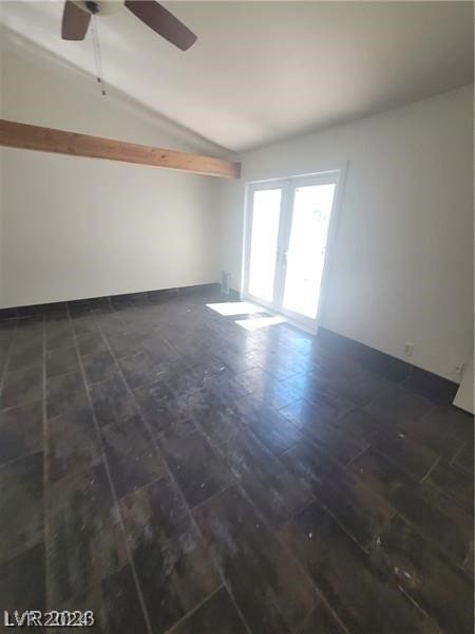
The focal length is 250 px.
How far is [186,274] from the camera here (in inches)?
185

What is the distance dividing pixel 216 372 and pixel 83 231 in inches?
114

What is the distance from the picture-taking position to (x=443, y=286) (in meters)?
2.15

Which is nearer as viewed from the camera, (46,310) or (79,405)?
(79,405)

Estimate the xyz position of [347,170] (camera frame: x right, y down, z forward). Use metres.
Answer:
(1.18, -1.56, 2.66)

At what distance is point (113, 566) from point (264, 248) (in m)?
3.91

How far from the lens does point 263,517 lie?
1.25 m

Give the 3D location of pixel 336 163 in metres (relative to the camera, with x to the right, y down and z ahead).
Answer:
(1.09, -1.69, 2.74)

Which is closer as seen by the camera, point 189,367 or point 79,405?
point 79,405

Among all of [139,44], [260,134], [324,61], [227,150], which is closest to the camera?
[324,61]

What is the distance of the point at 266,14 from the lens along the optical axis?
1.67 metres

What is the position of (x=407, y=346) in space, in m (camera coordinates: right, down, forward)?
(1.66, 0.28, 2.43)

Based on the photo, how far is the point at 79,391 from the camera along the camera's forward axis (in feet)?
6.77

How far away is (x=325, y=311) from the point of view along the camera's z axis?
3148mm

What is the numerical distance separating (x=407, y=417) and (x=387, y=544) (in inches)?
43.0

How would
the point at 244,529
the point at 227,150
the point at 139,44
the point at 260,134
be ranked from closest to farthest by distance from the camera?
the point at 244,529
the point at 139,44
the point at 260,134
the point at 227,150

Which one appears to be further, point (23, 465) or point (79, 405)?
point (79, 405)

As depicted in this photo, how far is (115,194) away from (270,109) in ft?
7.92

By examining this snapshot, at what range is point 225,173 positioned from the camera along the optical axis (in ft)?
12.8

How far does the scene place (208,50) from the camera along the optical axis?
2096 mm

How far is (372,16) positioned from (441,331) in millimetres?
2308

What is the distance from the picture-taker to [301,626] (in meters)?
0.92

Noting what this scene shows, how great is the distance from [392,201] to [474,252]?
81cm
